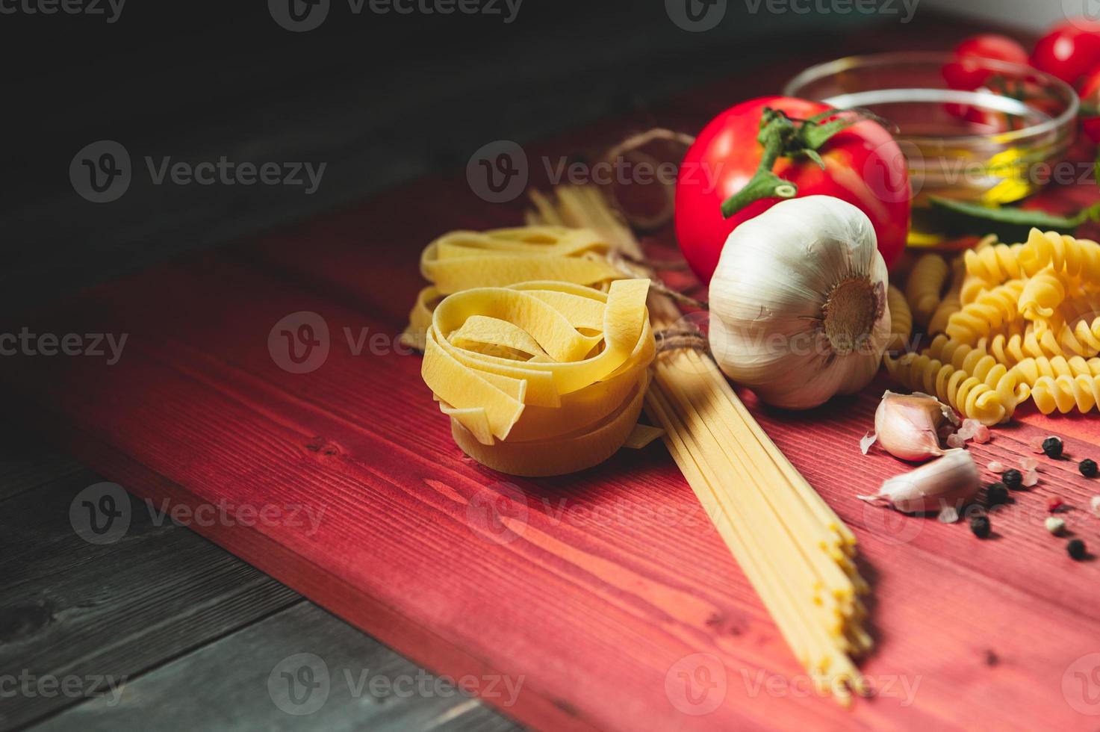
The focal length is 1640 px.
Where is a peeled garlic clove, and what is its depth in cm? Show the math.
Location: (930, 485)
Opposite edges: (859, 499), (977, 472)
Size in pixels = √((977 - 859)² + (499 - 472)²) = 121 px
True size ≈ 3.2 cm
Distance from the camera = focal length · true size / size in pixels = 1640 · 3.2 / 121 = 43.4 cm
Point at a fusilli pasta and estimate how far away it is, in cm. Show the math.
Location: (948, 387)
Opposite edges: (886, 357), (1007, 413)
Size in pixels = √((1007 - 886)² + (413 - 357)²) = 133 px
True size ≈ 3.8 cm
Distance from the camera = focal length · true size / size in pixels = 1640 · 3.8 / 133 = 46.9 cm
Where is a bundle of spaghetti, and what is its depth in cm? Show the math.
Location: (748, 485)
Opposite edges: (563, 186), (867, 688)
Size in pixels = √((867 - 563)² + (688 - 186)²) = 587 px
True size ≈ 15.2 cm
Distance from the camera = focal length · true size / size in pixels = 1640 · 15.2 / 587 = 42.5 cm
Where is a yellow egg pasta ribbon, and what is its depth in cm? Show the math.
Location: (542, 372)
Opposite edges: (423, 379), (653, 359)
Size in pixels = √((653 - 423)² + (379 - 359)²) = 231 px
True size ≈ 6.3 cm
Distance from the camera = focal length · true size / size in pixels = 1640 · 6.3 / 231 = 44.7 cm
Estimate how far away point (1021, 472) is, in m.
0.45
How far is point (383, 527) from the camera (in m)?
0.43
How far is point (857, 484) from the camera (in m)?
0.44
